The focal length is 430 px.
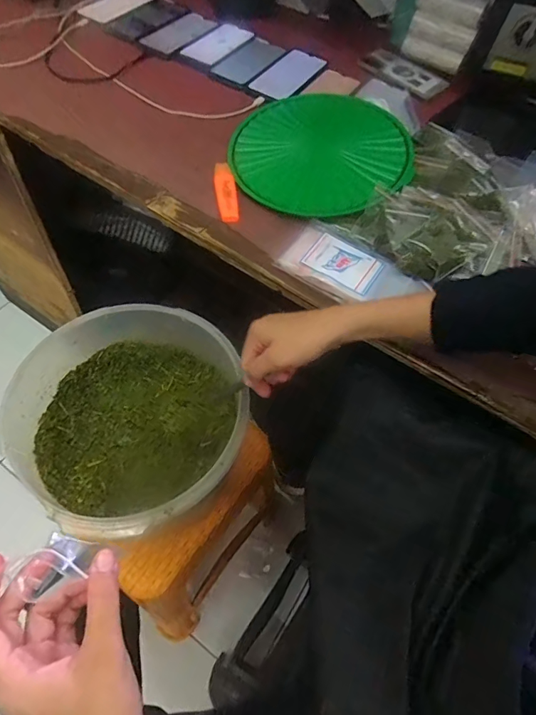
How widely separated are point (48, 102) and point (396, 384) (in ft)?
2.503

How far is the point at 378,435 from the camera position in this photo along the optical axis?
0.535 meters

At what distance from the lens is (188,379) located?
1.868ft

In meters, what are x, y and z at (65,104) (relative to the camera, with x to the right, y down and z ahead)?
(-0.351, -0.440, 0.703)

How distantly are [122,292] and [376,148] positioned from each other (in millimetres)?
884

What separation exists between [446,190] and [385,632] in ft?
1.683

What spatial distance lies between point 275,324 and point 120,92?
521mm

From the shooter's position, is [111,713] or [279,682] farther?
[279,682]

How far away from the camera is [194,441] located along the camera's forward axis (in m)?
0.498

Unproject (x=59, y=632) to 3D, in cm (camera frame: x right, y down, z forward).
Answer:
(-14.3, 18.7, 30.5)

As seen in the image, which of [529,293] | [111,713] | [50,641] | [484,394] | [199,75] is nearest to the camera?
[111,713]

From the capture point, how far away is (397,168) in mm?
555

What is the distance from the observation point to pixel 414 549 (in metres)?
0.464

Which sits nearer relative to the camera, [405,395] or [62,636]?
[62,636]

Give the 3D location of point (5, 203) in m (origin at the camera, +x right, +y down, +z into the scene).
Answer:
(-0.505, -0.296, 0.790)

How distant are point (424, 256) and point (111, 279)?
38.22 inches

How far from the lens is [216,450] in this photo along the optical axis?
0.475m

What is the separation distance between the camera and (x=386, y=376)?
538mm

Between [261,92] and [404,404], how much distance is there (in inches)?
21.84

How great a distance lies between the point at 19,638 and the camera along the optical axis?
28.1 cm

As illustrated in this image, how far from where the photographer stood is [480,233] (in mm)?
509

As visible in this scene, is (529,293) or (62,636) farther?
(529,293)

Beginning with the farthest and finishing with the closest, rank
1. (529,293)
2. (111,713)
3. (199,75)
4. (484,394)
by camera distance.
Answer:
(199,75), (484,394), (529,293), (111,713)
